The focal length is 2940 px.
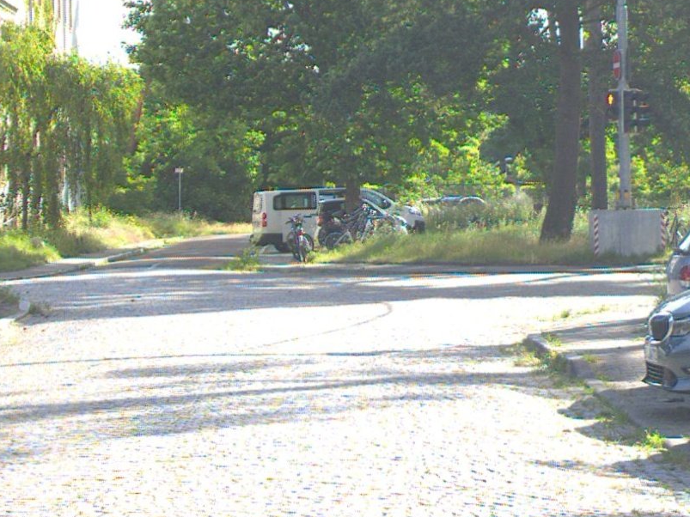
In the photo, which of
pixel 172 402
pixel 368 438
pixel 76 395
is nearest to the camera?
pixel 368 438

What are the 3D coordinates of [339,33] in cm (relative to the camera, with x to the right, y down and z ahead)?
(-13, -579, 7636)

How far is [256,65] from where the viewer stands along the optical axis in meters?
78.9

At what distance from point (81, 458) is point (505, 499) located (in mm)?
3334

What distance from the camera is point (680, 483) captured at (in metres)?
15.9

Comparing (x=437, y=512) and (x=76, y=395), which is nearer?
(x=437, y=512)

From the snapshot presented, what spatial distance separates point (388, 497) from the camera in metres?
14.7

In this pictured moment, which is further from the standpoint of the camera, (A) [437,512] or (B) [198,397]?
(B) [198,397]

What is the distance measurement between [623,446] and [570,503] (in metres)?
3.68

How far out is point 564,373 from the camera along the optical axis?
25058 millimetres

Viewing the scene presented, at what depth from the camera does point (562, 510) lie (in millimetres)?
14251

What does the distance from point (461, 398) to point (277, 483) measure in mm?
6517

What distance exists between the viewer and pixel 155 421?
1975 cm

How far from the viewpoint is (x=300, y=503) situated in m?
14.5

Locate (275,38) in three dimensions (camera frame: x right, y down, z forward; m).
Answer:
(-1.84, -5.76, 77.53)

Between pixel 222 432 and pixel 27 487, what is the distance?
3.64 m

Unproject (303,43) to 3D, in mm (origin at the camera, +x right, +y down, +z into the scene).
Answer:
(-1072, -5587, 76804)

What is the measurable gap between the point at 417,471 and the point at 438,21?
5077 centimetres

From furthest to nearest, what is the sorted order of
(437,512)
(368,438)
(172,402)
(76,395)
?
(76,395), (172,402), (368,438), (437,512)

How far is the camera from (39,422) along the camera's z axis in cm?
2007

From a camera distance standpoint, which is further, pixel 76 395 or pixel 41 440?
pixel 76 395

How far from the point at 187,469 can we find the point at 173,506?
1.95m

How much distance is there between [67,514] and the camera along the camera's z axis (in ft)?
45.7
